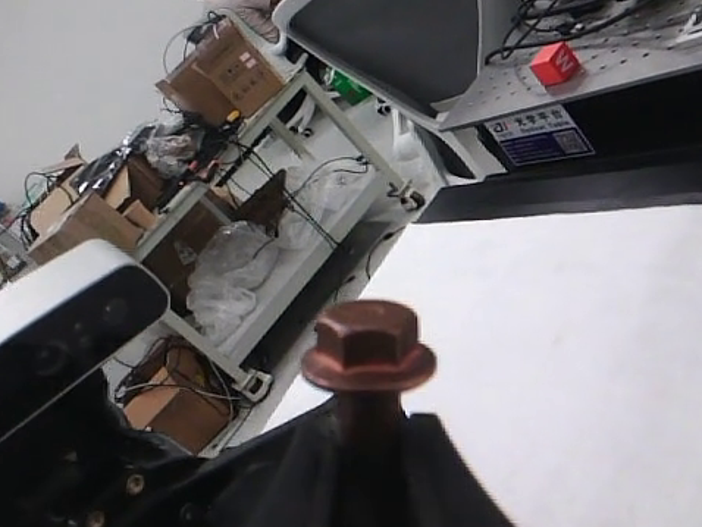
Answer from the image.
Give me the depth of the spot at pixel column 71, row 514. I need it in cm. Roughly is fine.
21cm
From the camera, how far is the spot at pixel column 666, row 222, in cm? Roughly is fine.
57cm
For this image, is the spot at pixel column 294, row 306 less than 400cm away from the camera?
Yes
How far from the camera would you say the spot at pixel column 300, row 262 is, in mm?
2816mm
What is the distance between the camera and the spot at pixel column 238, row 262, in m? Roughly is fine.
2.88m
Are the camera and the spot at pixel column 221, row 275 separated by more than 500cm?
No
